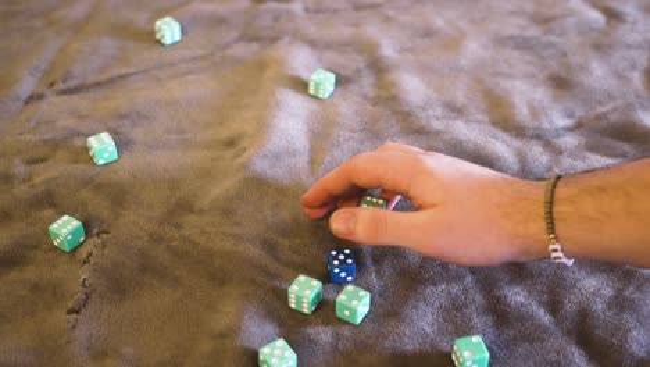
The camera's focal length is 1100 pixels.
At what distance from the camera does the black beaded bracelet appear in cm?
The black beaded bracelet sits about 69.7 cm away.

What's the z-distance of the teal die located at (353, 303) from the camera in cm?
About 72.8 cm.

